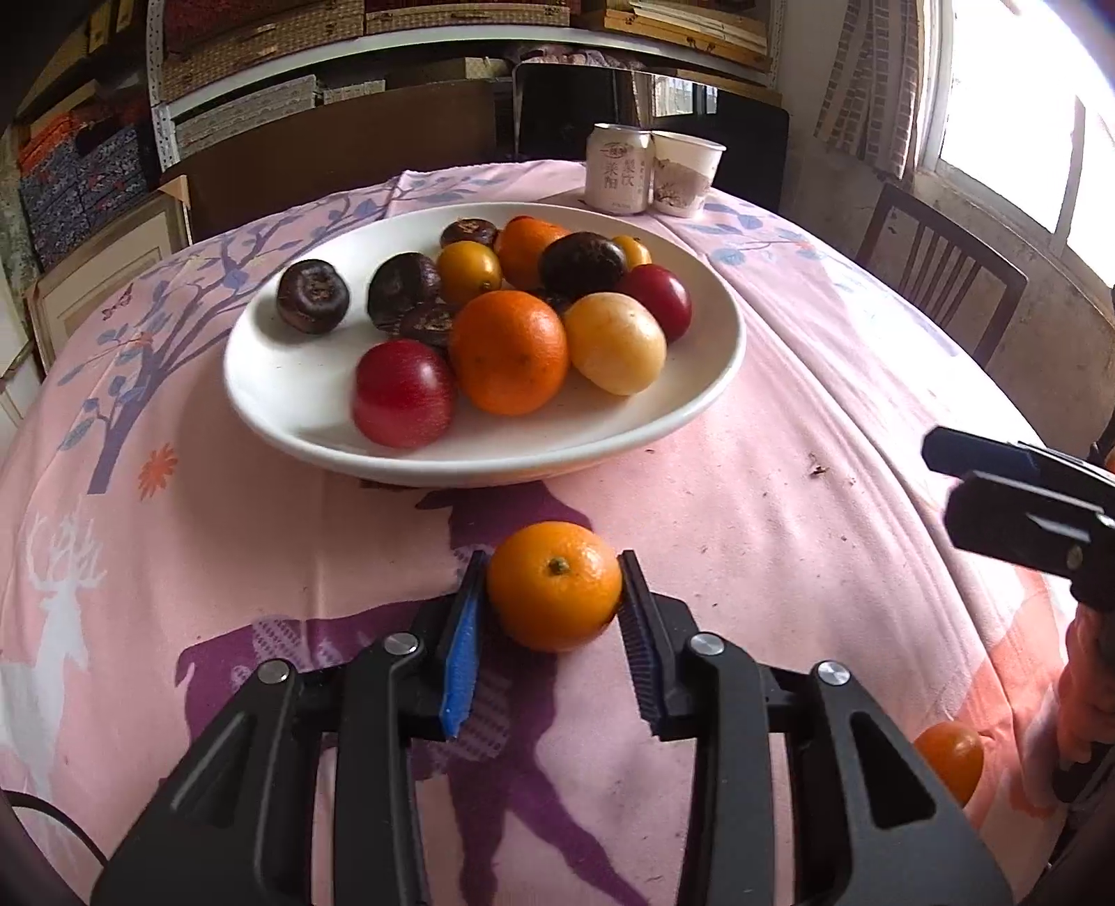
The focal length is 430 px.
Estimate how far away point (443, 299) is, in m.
0.200
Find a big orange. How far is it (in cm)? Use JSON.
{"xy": [509, 352], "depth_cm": 13.9}
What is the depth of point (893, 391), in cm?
20.3
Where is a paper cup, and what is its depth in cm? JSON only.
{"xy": [683, 172], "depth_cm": 32.8}
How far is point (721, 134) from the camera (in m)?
0.961
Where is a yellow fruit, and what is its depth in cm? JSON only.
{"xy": [615, 343], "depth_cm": 15.0}
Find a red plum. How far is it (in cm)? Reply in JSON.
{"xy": [405, 392], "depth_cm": 13.1}
